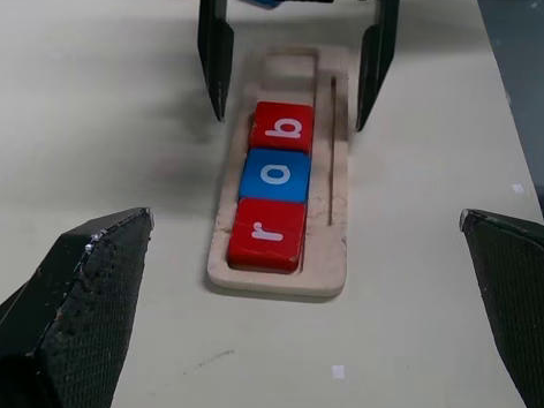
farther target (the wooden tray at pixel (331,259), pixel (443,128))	pixel (443,128)
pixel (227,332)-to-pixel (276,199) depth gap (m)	0.027
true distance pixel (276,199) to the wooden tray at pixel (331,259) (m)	0.037
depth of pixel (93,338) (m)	0.071
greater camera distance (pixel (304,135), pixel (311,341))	pixel (304,135)
